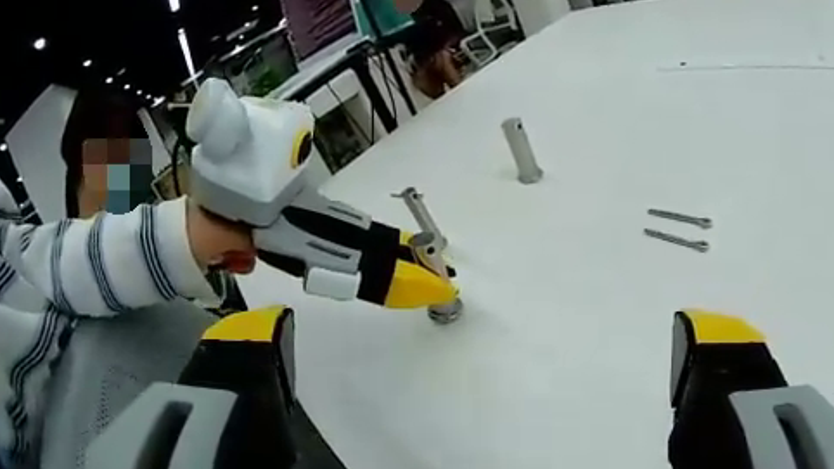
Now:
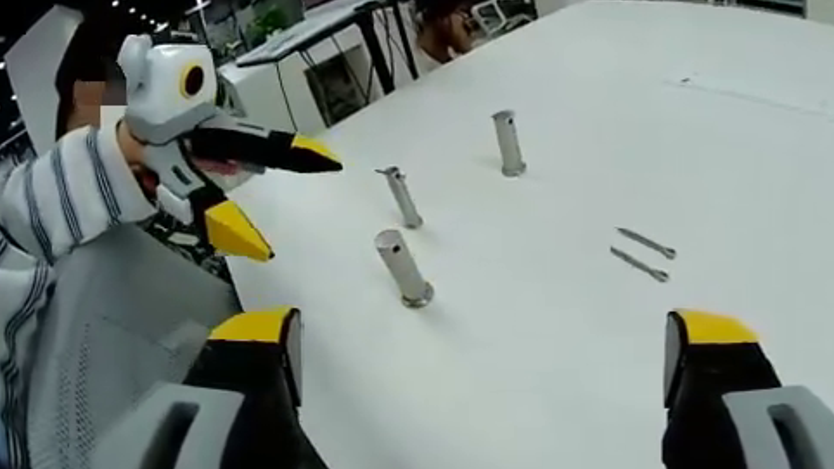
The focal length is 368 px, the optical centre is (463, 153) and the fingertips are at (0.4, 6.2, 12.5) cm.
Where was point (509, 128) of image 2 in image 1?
[520, 135]
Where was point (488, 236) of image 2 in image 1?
[513, 242]
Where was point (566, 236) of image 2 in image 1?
[594, 228]
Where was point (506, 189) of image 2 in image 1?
[524, 195]
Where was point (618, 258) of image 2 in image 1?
[653, 237]
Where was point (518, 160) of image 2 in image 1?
[533, 166]
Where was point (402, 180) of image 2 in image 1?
[420, 200]
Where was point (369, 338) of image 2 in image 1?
[400, 360]
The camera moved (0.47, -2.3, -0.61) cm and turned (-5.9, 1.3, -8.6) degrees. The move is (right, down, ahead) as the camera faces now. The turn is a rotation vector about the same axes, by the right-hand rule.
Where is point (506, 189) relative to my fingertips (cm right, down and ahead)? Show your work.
Match in image 1: (524, 195)
Lens distortion: small
Without the rotation = (524, 195) rotated by (5.9, -1.3, 8.6) degrees = (511, 165)
Parallax in y = 165 − 189 = -24 px
Pixels from centre = 165 − 153 = 12 px
Depth = (focal length × move down − pixels from centre × move ahead) ÷ parallax = (368 × (-2.3) − 12 × (-0.61)) ÷ (-24) = (-846.4 − (-7.32)) ÷ (-24) = -839.08 ÷ (-24) = 35.0 cm
Right of the camera = (x − centre x) × depth ÷ focal length = (506 − 463) × 35.0 ÷ 368 = 4.1 cm
Down from the camera = (y − centre y) × depth ÷ focal length = (189 − 153) × 35.0 ÷ 368 = 3.4 cm
From the fingertips = (right, down, depth) − fingertips = (4.1, 3.4, 35.0) − (0.4, 6.2, 12.5) = (3.7, -2.8, 22.5) cm
Between the fingers? no
